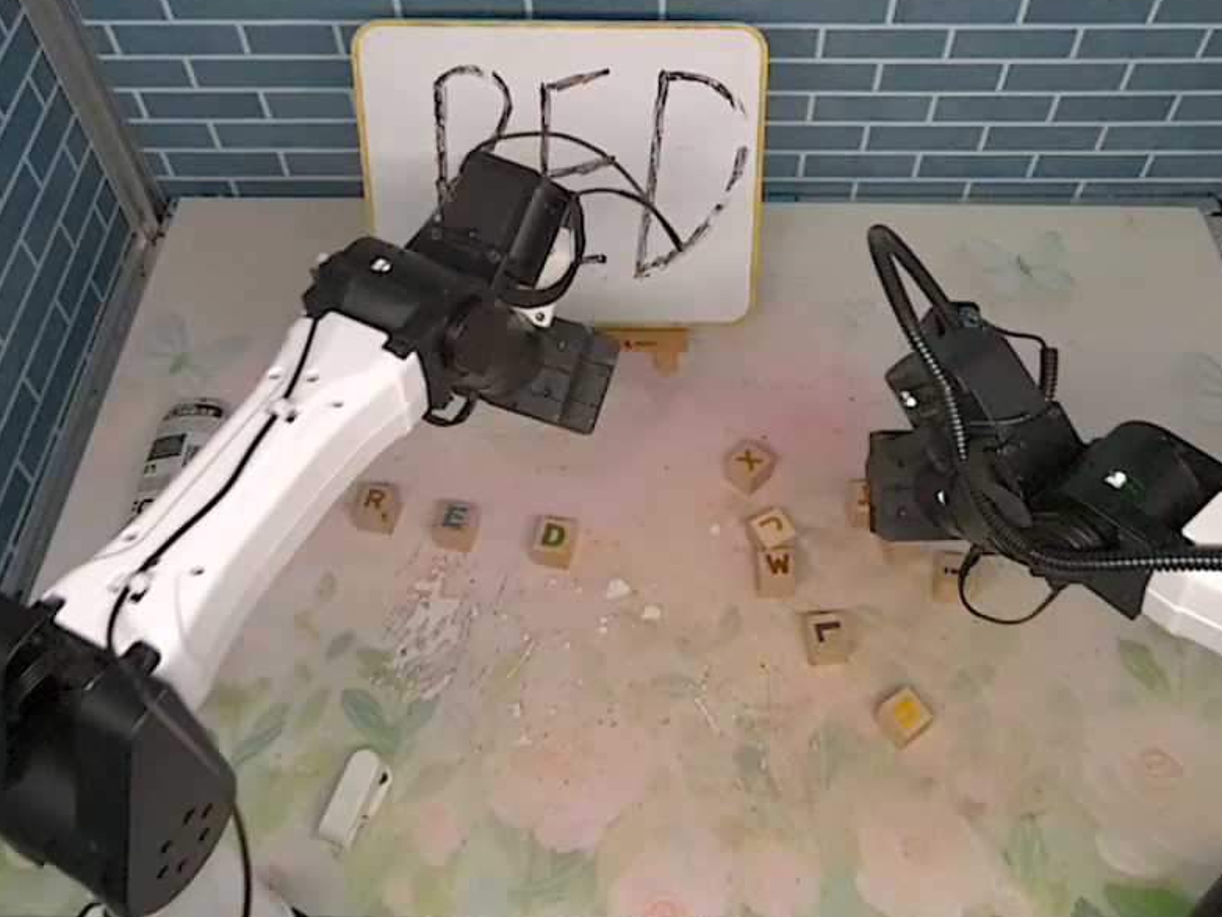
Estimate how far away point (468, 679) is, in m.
0.90
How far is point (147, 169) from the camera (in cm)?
123.2
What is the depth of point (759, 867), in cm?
81.9
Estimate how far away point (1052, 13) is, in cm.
109.0
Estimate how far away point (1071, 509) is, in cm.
54.0
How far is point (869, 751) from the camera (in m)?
0.87
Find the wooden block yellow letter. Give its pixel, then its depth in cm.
(905, 712), 85.9 cm
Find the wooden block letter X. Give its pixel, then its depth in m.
(747, 465), 0.999 m
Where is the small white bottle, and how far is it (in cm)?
(365, 778), 82.0 cm
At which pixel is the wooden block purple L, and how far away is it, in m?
(828, 636), 0.903 m
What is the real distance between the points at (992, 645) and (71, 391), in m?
0.89
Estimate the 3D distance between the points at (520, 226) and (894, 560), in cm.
49.3
